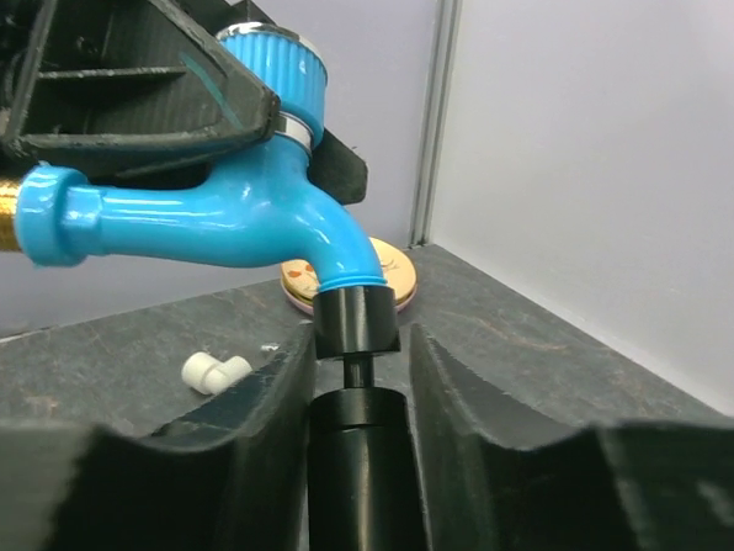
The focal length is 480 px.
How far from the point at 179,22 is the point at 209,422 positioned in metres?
0.12

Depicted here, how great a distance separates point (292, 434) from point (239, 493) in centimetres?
4.0

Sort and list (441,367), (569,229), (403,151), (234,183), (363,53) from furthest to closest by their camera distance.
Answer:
(403,151), (363,53), (569,229), (234,183), (441,367)

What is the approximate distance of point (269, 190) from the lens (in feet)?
0.42

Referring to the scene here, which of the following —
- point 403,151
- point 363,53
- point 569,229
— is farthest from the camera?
point 403,151

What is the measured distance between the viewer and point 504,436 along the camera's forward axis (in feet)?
0.22

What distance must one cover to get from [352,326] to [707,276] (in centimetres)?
60.1

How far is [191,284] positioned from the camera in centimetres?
76.2

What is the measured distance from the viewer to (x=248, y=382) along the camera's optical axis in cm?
9.9

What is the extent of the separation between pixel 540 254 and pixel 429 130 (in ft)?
1.00

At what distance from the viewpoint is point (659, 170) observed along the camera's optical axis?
22.94 inches

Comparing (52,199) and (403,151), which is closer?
(52,199)

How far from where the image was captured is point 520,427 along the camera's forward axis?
0.243 ft

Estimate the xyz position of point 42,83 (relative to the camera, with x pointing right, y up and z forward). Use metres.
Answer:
(-0.097, 0.058, 0.143)

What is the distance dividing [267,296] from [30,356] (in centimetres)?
29.4

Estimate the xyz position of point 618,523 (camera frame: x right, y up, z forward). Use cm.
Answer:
(1.9, -1.9, 3.6)

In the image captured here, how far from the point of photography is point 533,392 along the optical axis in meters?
0.56

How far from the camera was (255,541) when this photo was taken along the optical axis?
0.07 meters

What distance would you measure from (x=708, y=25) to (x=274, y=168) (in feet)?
1.98

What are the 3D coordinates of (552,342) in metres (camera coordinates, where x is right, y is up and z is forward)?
(0.253, -0.090, 0.654)

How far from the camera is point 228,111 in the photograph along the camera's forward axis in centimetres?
12.2

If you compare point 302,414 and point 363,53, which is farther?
point 363,53
